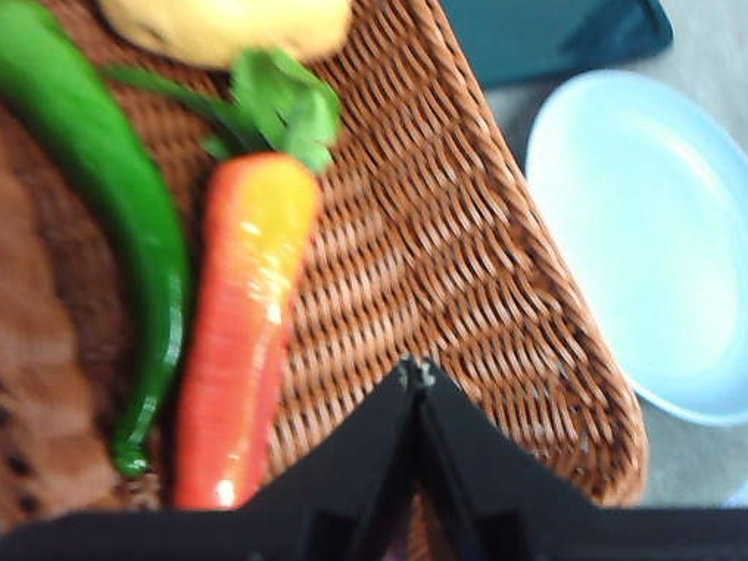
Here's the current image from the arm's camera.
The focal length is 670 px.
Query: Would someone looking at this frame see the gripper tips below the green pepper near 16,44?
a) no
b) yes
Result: b
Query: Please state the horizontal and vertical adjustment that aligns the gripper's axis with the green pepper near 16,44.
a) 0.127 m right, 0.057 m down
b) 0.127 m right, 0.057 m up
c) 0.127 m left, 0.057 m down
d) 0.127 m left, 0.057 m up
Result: d
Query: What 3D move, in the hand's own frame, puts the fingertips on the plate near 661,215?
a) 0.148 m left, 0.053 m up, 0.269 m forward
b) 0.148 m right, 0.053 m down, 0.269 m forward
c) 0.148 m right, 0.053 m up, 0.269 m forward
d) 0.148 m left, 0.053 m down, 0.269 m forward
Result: b
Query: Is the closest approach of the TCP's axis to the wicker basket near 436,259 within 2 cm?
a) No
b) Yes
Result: a
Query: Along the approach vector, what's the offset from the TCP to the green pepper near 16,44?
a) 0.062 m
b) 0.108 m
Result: b
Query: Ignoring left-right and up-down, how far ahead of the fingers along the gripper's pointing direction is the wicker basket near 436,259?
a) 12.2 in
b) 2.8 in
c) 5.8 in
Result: c
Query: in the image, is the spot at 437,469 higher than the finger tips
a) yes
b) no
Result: b
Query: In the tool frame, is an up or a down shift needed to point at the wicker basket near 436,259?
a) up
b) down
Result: b
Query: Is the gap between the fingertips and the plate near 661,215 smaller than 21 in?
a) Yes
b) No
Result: a
